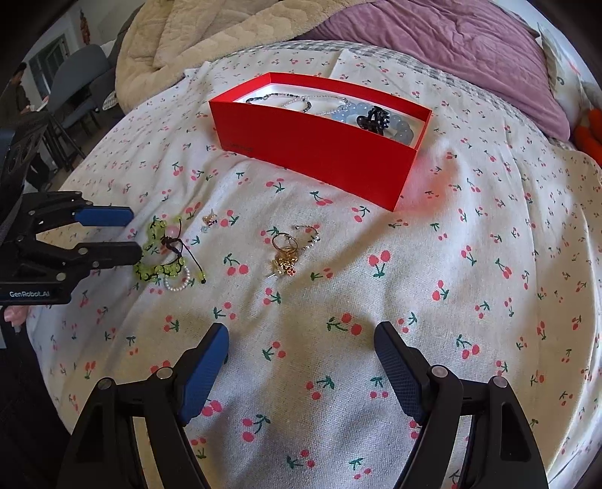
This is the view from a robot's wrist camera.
Is point (459, 245) in excess of 27 cm from the lens?
Options: Yes | No

No

Which is farther from the spot the photo was taken from, point (454, 135) or point (155, 258)?
Options: point (155, 258) | point (454, 135)

point (454, 135)

is point (232, 381) further away than 23 cm from cam
Options: Yes | No

No

